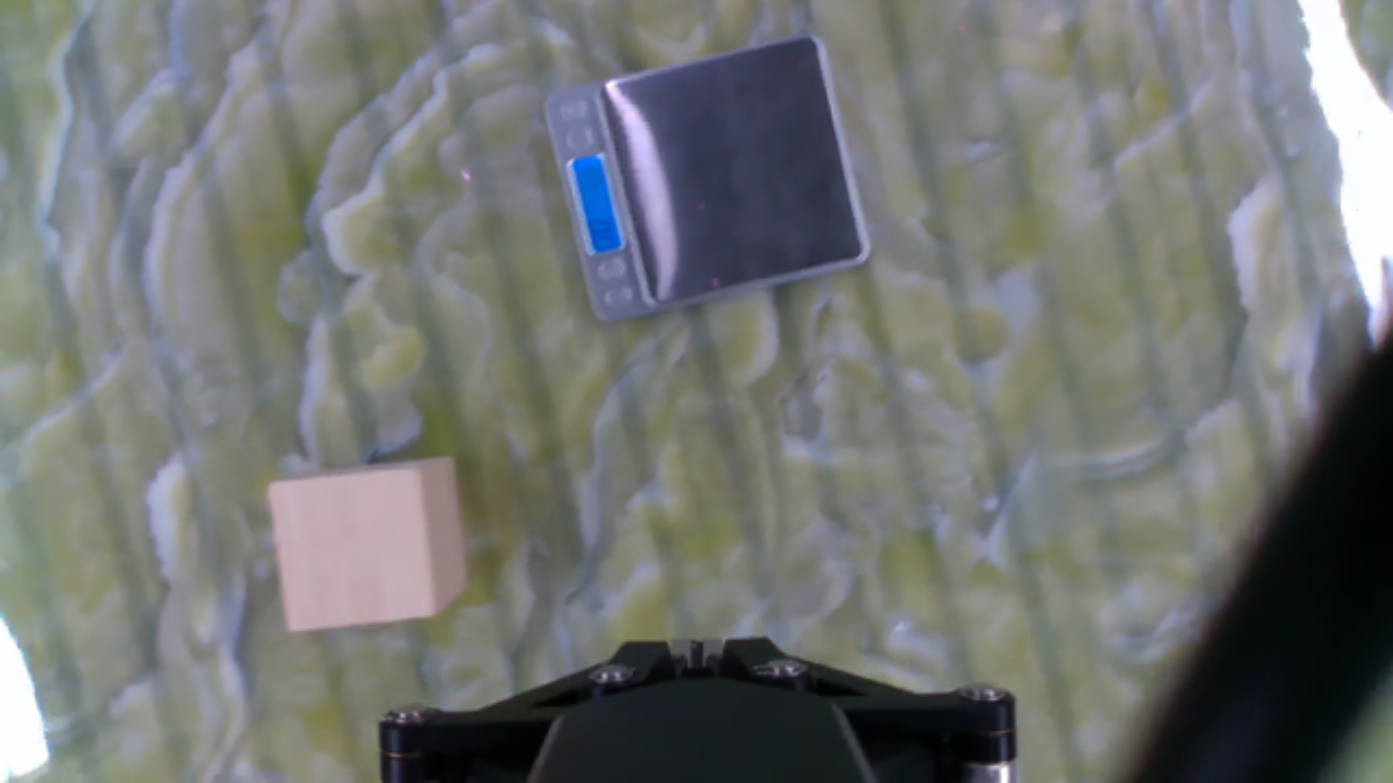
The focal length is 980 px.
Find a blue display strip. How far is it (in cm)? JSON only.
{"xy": [588, 166], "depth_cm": 44.1}
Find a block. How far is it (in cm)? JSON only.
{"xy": [371, 536], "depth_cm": 39.4}
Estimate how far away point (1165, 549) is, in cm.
46.0
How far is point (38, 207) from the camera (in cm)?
44.7
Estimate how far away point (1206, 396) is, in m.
0.459
